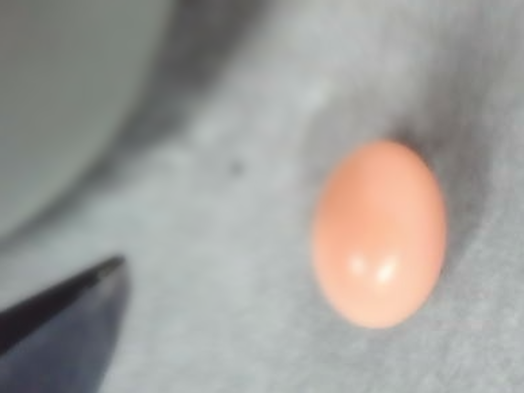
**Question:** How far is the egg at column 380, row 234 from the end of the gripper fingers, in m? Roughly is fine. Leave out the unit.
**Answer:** 0.05

